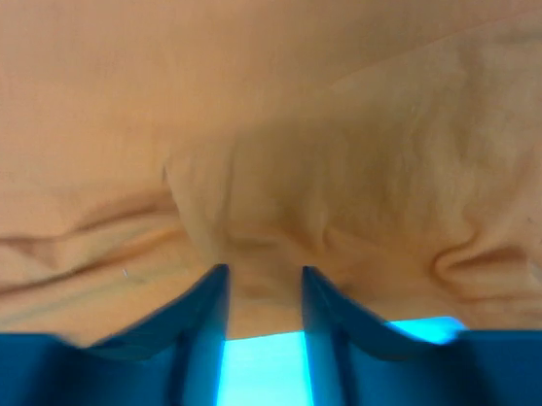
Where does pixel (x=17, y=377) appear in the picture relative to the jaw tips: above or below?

below

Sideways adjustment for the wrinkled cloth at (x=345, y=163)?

right by 3.7 centimetres

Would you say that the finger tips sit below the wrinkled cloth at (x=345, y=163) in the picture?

yes

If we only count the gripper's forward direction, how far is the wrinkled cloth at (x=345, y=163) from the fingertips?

4.1 centimetres

